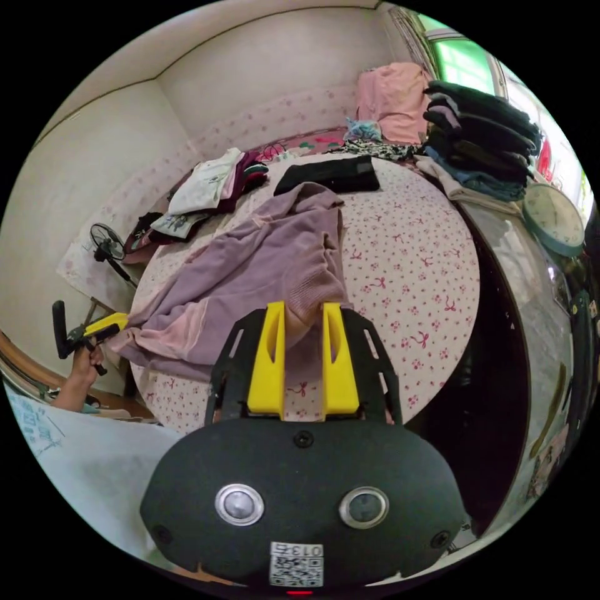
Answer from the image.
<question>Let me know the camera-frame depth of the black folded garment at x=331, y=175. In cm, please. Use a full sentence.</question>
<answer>The depth of the black folded garment at x=331, y=175 is 44.9cm.</answer>
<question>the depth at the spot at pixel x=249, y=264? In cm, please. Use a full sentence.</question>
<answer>From the viewpoint of this photo, the spot at pixel x=249, y=264 is 38.8cm away.</answer>
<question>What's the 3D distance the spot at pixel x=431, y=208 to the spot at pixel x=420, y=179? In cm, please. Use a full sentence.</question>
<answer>The segment joining the spot at pixel x=431, y=208 and the spot at pixel x=420, y=179 has a length of 19.9cm.</answer>
